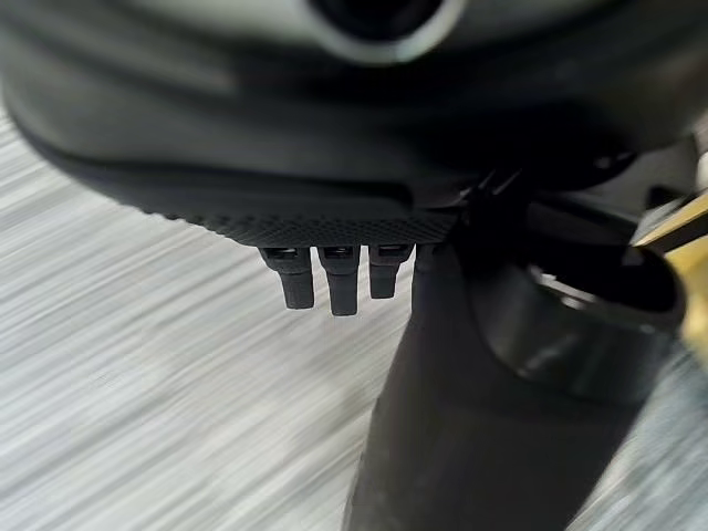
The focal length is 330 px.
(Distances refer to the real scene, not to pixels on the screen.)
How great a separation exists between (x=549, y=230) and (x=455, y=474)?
72mm

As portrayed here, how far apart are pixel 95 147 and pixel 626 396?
0.11 meters

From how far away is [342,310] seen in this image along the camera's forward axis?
0.16 metres

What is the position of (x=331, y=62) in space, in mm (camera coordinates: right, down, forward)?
(-5, -30, 46)

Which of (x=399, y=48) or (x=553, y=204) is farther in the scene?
(x=553, y=204)

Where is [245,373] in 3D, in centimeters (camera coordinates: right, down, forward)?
(-20.2, 15.2, 54.6)

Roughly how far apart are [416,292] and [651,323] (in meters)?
0.06

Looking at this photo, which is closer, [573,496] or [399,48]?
[399,48]

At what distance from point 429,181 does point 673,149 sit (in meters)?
0.05

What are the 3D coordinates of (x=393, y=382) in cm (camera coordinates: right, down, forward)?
(0.8, 3.7, 12.0)

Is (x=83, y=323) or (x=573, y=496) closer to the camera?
(x=573, y=496)

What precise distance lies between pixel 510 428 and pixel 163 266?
0.61 m

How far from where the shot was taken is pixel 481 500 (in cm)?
9.6

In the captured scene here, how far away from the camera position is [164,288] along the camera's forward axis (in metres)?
0.55

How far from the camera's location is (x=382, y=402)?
130 millimetres

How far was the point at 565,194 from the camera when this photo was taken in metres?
0.07

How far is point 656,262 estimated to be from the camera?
0.241 feet

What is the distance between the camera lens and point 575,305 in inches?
2.51

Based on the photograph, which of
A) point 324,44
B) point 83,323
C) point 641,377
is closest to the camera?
point 324,44

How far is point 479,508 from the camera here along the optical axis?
0.10 metres

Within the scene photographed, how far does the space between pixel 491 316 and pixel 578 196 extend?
0.098ft

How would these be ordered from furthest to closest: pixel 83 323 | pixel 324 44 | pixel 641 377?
pixel 83 323 → pixel 641 377 → pixel 324 44

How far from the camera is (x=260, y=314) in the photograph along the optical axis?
55.4 centimetres
